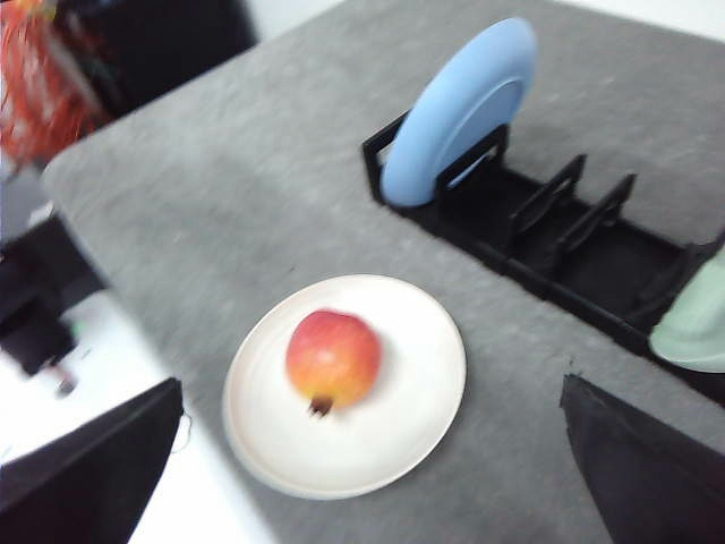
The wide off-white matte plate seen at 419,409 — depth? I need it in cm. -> 41.6
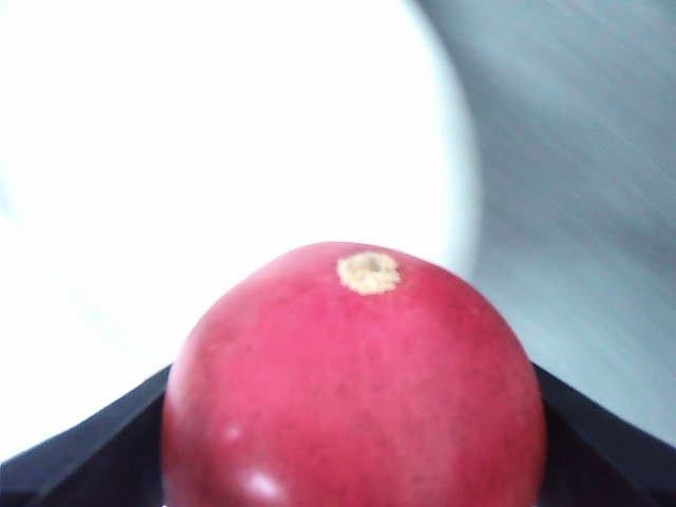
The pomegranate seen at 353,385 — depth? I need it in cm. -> 6.6
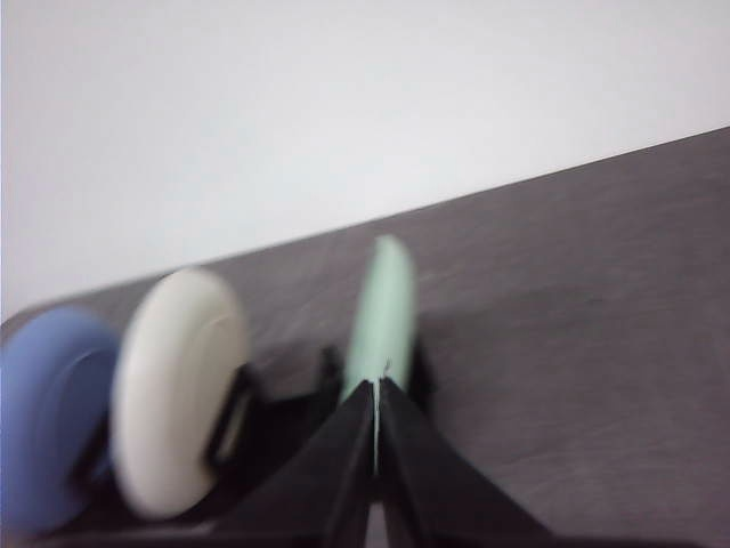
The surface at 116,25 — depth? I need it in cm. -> 67.6
